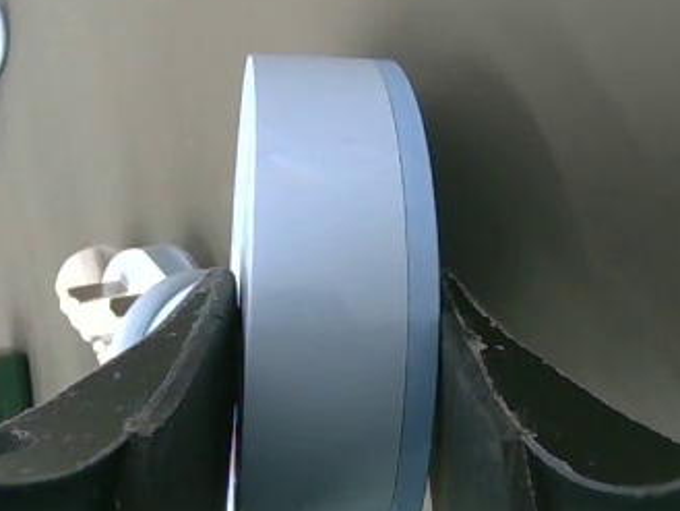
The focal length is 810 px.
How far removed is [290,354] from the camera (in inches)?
4.56

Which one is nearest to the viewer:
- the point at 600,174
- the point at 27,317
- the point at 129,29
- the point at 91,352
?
the point at 600,174

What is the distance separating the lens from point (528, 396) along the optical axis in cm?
9.0

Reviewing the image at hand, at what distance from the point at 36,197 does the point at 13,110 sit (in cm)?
6.8

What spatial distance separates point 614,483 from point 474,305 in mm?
63

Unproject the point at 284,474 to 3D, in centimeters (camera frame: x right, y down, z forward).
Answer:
(-0.8, 3.1, 11.9)

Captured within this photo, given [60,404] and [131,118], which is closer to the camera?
[60,404]

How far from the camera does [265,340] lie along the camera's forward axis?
0.116 metres

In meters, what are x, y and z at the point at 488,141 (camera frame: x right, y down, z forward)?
(0.031, -0.023, 0.164)

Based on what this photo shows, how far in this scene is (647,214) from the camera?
0.135 m

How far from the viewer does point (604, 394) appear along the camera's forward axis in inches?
5.85

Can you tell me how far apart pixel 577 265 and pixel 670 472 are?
0.085 m

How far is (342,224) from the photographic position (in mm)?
119

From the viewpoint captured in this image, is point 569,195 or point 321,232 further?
point 569,195

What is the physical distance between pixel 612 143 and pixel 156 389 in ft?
0.295

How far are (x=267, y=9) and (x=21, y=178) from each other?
0.323m

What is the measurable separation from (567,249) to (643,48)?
4.0 centimetres

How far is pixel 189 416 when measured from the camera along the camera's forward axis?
92mm

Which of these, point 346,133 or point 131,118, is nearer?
point 346,133

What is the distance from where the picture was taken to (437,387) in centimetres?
12.2

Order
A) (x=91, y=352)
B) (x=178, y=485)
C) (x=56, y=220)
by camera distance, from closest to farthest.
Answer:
(x=178, y=485) → (x=91, y=352) → (x=56, y=220)

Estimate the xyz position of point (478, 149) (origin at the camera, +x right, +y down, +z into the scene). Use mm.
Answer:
(29, -22, 167)

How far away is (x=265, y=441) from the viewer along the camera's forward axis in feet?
0.385
